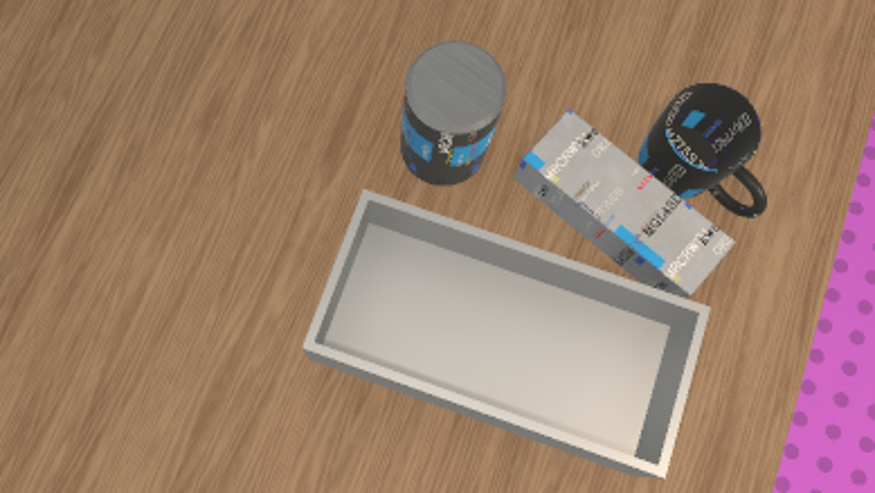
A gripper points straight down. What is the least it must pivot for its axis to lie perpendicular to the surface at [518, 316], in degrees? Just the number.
0
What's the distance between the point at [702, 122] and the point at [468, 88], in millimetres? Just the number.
231
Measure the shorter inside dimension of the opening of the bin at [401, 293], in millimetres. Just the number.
117
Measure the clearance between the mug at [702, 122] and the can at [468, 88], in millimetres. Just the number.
129
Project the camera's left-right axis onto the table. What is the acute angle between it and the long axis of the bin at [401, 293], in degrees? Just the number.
19
